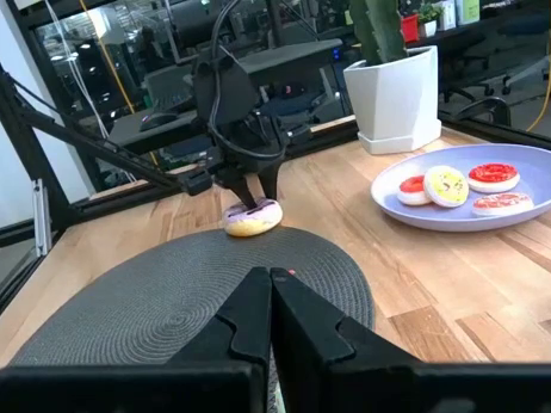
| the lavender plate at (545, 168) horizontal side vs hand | right |
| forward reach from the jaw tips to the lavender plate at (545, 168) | 30.9 cm |
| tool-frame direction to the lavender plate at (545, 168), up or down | down |
